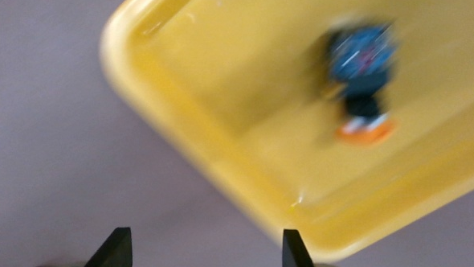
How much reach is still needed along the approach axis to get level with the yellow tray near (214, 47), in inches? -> 2.5 in
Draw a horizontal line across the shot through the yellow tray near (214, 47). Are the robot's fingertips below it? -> yes
